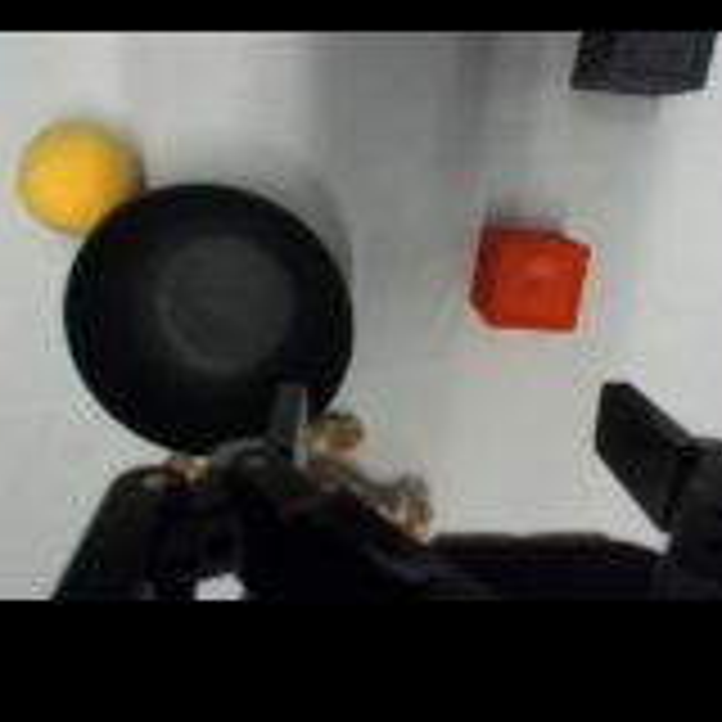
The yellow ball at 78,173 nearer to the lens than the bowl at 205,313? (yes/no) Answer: yes
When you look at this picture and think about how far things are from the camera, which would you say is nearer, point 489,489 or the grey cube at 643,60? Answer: the grey cube at 643,60
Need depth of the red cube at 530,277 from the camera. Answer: 0.332 m
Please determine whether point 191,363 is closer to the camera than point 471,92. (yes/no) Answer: no
